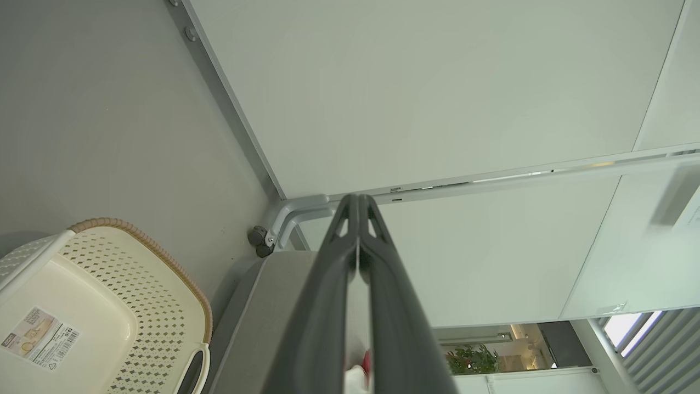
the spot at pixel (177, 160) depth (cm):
63.3
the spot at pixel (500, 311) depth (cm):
137.7
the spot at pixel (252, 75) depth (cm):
71.4
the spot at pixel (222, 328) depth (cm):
62.0
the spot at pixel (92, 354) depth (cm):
41.0
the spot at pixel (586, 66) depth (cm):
63.4
